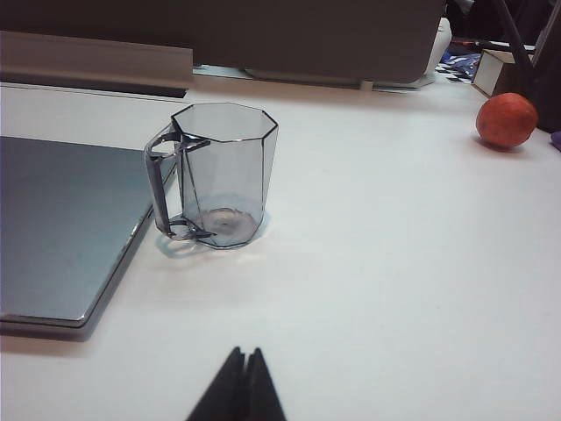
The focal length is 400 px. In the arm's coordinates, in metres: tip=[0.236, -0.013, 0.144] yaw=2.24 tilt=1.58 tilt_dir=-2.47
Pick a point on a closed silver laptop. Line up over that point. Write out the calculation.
Closed silver laptop: at (61, 228)
Where the gripper would land: below the picture
Offset right in the picture ≈ -0.154 m
Offset up in the picture ≈ 0.188 m
Picture right, in the arm's axes = (cos(yaw), sin(yaw)) = (cos(2.24), sin(2.24)) = (-0.620, 0.784)
Picture up, in the arm's axes = (-sin(yaw), cos(yaw)) = (-0.784, -0.620)
Move = offset right × picture right + offset up × picture up = -0.154 × (-0.620, 0.784) + 0.188 × (-0.784, -0.620) = (-0.052, -0.237) m
Target = tip + move = (0.236, -0.013) + (-0.052, -0.237) = (0.184, -0.250) m
Distance to move = √((-0.052)² + (-0.237)²) = 0.243 m
Lined up before moving (within 0.02 m)? 0.243 ≥ 0.02, so no
